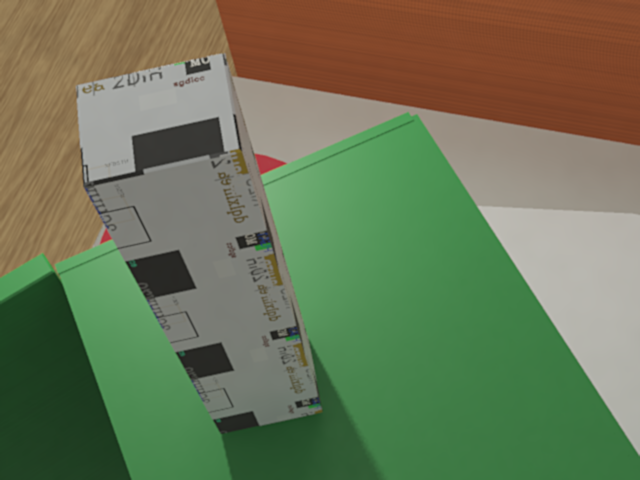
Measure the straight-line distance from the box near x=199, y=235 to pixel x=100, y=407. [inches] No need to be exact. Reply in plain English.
Looks like 13 in.
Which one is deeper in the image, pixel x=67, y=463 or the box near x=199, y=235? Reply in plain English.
Pixel x=67, y=463 is the more distant one.
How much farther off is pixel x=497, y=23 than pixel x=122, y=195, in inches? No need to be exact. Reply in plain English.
By about 27 in.
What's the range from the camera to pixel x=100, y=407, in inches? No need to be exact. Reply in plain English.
Looks like 25 in.
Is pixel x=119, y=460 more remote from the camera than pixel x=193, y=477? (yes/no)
Yes
